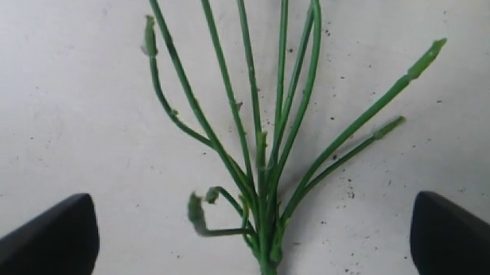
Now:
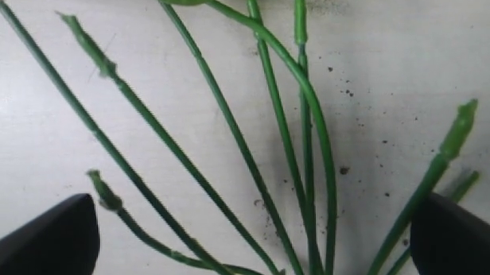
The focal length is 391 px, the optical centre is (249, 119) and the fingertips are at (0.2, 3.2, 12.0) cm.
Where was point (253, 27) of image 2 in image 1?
out of view
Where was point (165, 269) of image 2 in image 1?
[139, 136]
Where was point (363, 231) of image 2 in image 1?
[308, 142]
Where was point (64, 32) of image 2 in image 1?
out of view
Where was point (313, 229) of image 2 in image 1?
[283, 122]
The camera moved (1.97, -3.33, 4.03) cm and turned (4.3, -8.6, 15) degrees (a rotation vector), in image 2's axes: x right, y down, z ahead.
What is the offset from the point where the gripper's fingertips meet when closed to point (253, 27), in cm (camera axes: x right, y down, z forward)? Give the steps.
Same point in image 1: out of view, so can't triangulate
Depth by eye ≈ 12.8 cm
Right of the camera = (x - centre x) * depth / focal length = (253 - 249) * 12.8 / 391 = 0.1 cm
Down from the camera = (y - centre y) * depth / focal length = (27 - 119) * 12.8 / 391 = -3.0 cm
Offset = (right, down, depth) - fingertips = (0.1, -3.0, 12.8) - (0.2, 3.2, 12.0) = (-0.1, -6.2, 0.8) cm
If I closed now, would that point be between the fingertips? no
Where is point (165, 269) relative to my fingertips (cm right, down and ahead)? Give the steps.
Same point in image 1: (139, 136)
Lens distortion: small
With the camera's turn undone = (139, 136) rotated by (-4.3, 8.6, -15) degrees = (211, 184)
Shift in y = 184 - 269 = -85 px
Pixels from centre = 184 - 119 = 65 px
Depth = (focal length * move down - pixels from centre * move ahead) / shift = (391 * (-3.33) - 65 * 4.03) / (-85) = (-1302.03 - 261.95) / (-85) = -1563.98 / (-85) = 18.4 cm
Right of the camera = (x - centre x) * depth / focal length = (165 - 249) * 18.4 / 391 = -4.0 cm
Down from the camera = (y - centre y) * depth / focal length = (269 - 119) * 18.4 / 391 = 7.1 cm
Offset = (right, down, depth) - fingertips = (-4.0, 7.1, 18.4) - (0.2, 3.2, 12.0) = (-4.2, 3.9, 6.4) cm
If I closed now, would that point be between the fingertips? no
